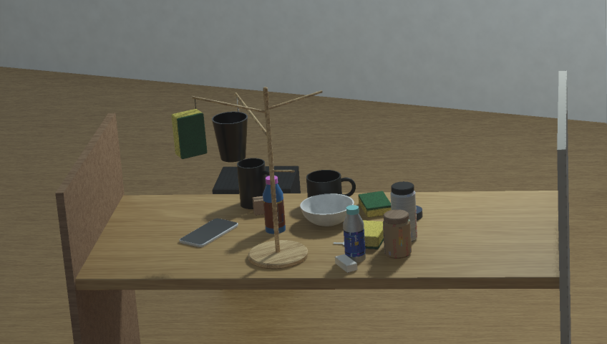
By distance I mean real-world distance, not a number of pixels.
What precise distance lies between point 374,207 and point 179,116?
0.683 m

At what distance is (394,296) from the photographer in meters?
6.434

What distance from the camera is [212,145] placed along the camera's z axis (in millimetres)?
7915

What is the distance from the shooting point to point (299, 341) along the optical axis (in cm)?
616.3

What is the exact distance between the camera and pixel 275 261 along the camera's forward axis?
453.9 cm

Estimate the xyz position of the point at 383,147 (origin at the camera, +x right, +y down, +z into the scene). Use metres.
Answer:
(0.329, -0.099, 7.760)

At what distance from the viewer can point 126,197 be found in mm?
5024

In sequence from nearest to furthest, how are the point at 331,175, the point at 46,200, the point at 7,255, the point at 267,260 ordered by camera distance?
the point at 267,260, the point at 331,175, the point at 7,255, the point at 46,200

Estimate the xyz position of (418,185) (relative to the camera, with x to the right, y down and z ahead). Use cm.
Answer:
(44.8, 5.4, 734.9)

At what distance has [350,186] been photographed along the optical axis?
24.240ft

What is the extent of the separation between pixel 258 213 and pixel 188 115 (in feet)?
1.929

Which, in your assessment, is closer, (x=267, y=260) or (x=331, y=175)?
(x=267, y=260)

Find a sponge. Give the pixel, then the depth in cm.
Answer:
(189, 133), 433.7 cm

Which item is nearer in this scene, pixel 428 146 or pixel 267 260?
pixel 267 260

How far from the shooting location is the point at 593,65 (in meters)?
7.793

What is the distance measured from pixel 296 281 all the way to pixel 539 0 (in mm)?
3594

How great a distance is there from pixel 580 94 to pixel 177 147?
12.476 feet

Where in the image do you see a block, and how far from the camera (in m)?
(346,263), 4.487 m

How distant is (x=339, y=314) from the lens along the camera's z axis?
6.332m
